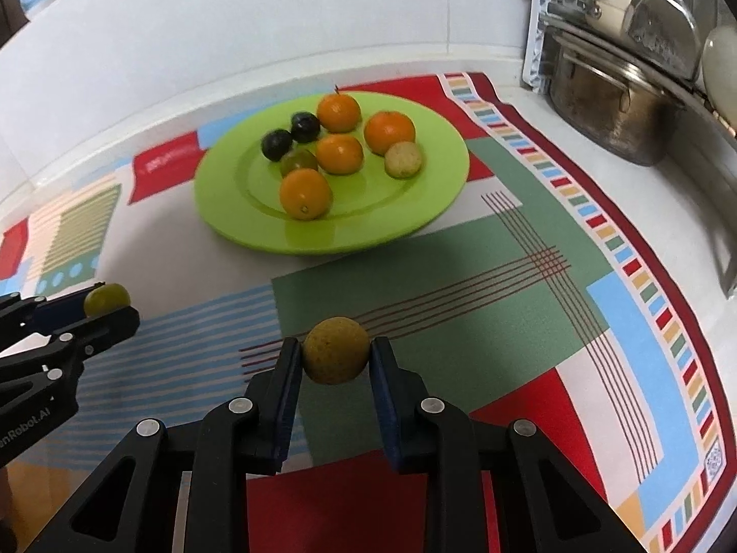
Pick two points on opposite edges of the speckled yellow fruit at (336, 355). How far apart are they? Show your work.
Actual span ≈ 2.6 cm
Edge pixels: (336, 316), (336, 385)
Apparent span = 385 − 316 = 69 px
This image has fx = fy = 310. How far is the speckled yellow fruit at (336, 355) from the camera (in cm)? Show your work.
Distance from the camera = focal length × actual span / apparent span = 310 × 2.6 / 69 = 11.7 cm
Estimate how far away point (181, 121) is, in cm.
29.1
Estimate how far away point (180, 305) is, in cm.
18.3
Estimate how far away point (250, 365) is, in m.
0.15
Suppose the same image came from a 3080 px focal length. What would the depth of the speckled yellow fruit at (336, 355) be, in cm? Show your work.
Distance from the camera = focal length × actual span / apparent span = 3080 × 2.6 / 69 = 116.1 cm
